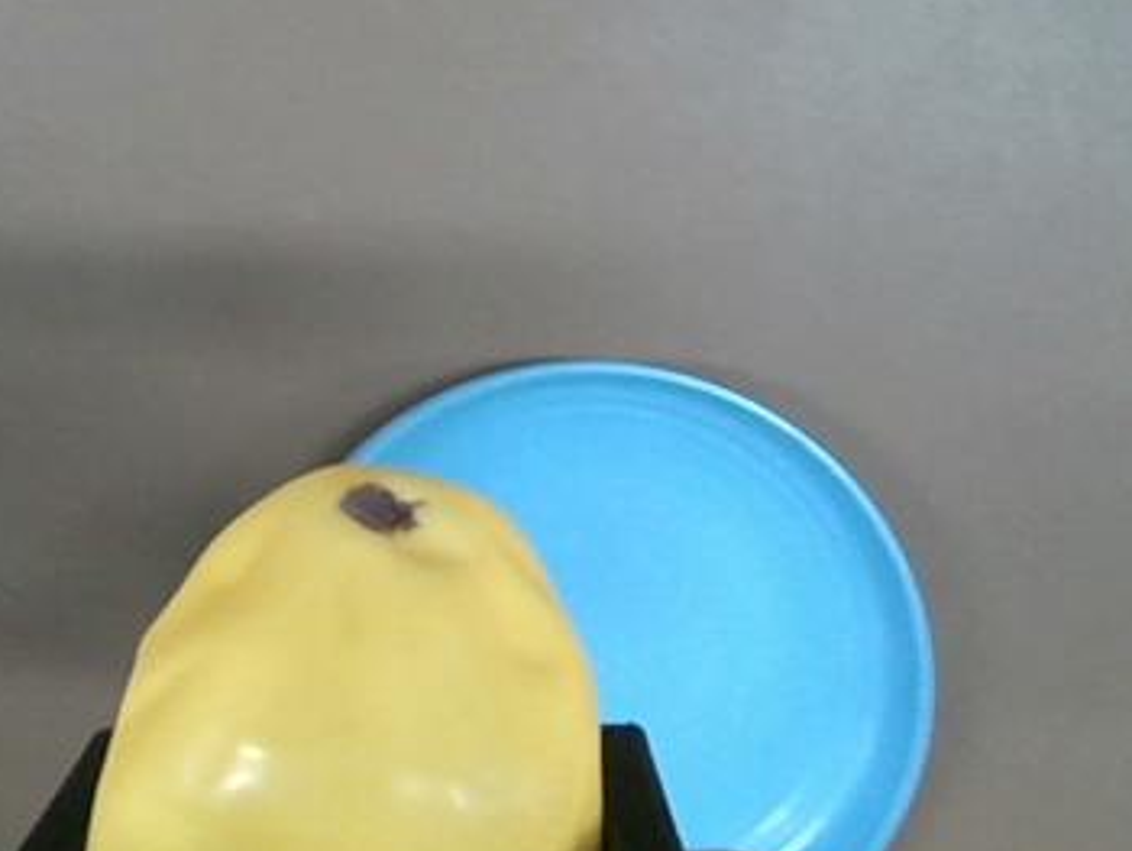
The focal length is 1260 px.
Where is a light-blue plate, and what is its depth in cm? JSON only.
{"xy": [735, 580], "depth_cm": 37.7}
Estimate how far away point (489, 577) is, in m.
0.126
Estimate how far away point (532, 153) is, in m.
0.372
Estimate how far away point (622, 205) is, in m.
0.371
